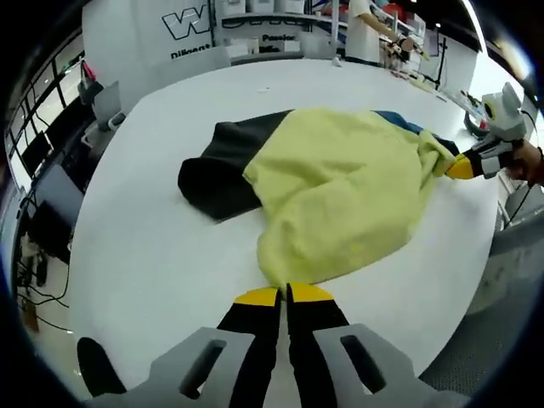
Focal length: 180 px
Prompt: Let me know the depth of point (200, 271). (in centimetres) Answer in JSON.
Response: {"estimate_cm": 14}

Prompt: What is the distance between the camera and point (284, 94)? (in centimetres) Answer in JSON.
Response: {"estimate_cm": 38}

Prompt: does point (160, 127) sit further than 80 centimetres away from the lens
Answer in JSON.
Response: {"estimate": false}

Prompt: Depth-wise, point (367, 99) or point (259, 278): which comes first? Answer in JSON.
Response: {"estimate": "point (259, 278)"}

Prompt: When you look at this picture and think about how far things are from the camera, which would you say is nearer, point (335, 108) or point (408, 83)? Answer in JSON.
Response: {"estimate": "point (335, 108)"}

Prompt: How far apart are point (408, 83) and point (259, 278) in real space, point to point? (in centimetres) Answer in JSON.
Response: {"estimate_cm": 137}

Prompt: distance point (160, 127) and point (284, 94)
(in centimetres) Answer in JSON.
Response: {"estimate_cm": 30}

